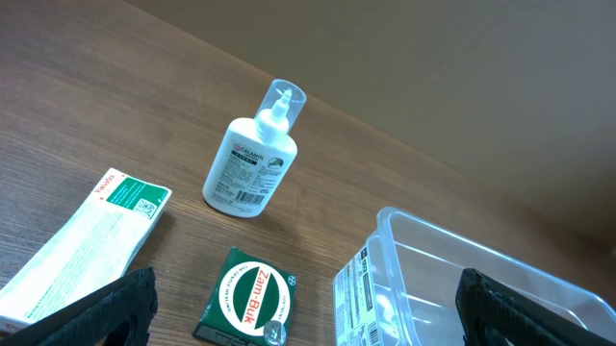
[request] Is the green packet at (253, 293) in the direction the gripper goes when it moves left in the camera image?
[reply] Yes.
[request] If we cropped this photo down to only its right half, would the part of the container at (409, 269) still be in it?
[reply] Yes.
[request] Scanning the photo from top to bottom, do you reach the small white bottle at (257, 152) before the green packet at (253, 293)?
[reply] Yes.
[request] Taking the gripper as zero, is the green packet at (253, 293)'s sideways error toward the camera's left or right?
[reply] Left.
